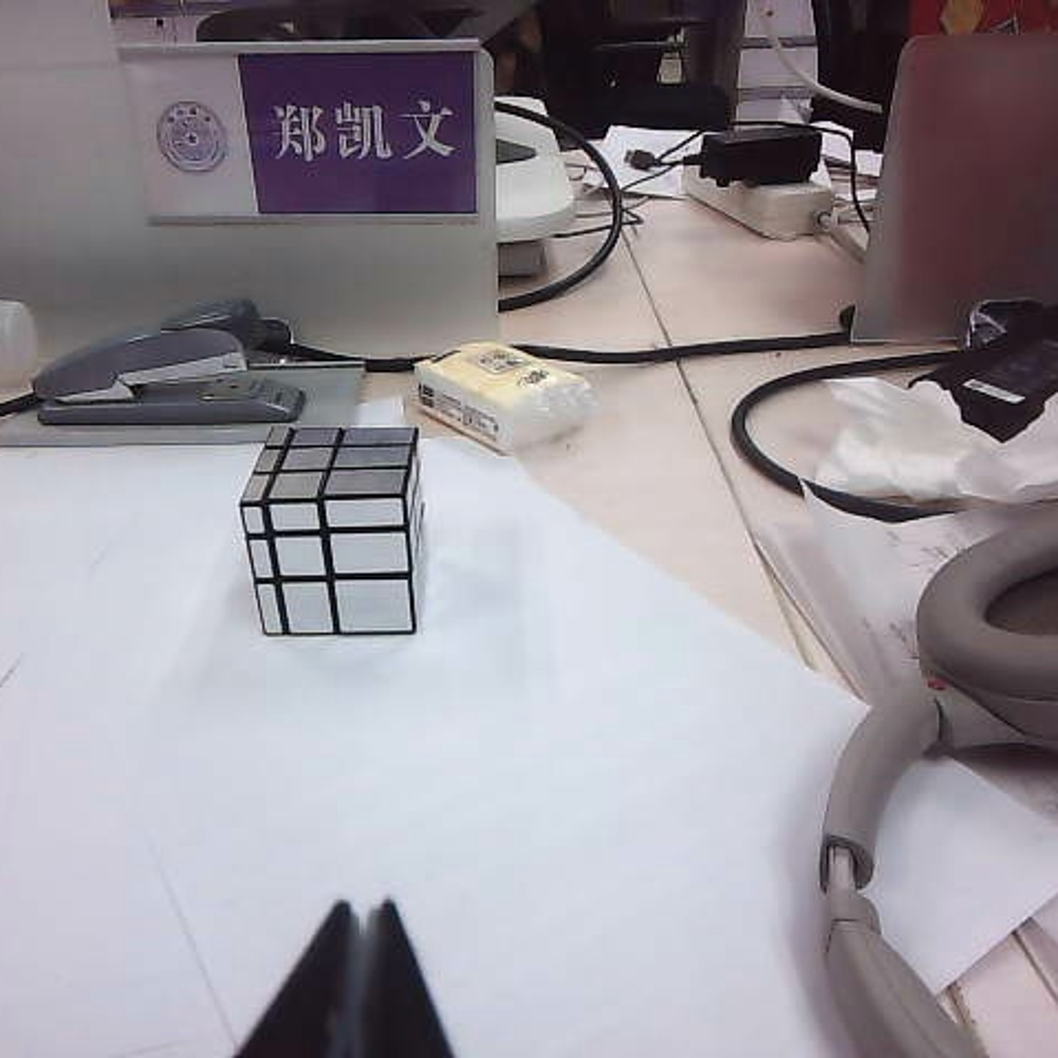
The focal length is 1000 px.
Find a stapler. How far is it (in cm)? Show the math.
Position in the image: (181, 373)
Endpoints: (166, 320), (170, 424)
Size in the image = sqrt((170 - 166)^2 + (424 - 320)^2) = 104 px
True size: about 5.2 cm
Depth = focal length * true size / size in the image = 1000 * 5.2 / 104 = 50.0 cm
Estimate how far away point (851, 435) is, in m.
0.462
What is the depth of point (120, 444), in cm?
50.8
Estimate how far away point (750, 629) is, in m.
0.359
